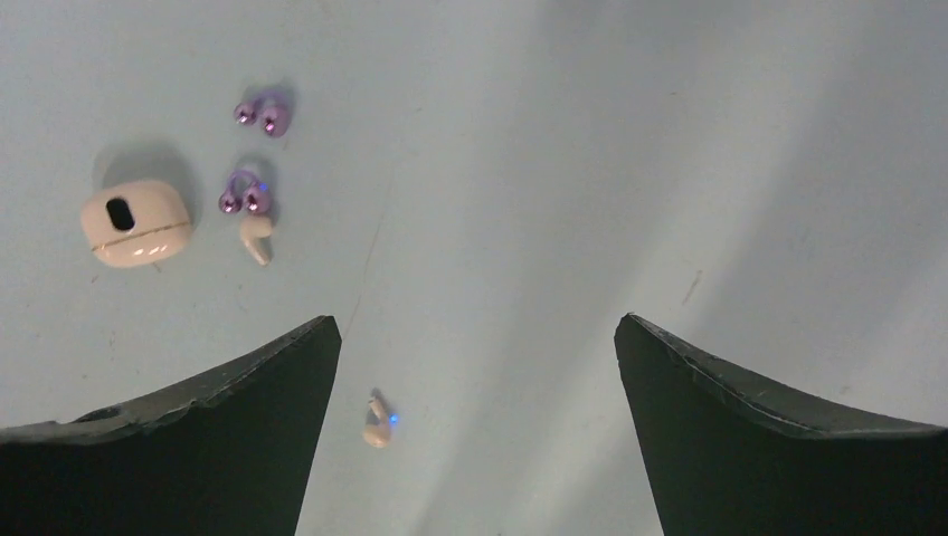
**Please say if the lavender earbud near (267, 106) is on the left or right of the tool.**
left

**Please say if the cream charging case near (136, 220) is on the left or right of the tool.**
left

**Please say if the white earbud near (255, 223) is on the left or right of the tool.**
left

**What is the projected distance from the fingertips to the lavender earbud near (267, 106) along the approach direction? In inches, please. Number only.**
6.3

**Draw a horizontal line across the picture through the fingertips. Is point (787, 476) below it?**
yes

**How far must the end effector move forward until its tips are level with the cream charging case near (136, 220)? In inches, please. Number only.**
4.1

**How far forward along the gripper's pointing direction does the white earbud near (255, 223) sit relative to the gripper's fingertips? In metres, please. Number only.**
0.119

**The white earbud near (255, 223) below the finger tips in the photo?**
no

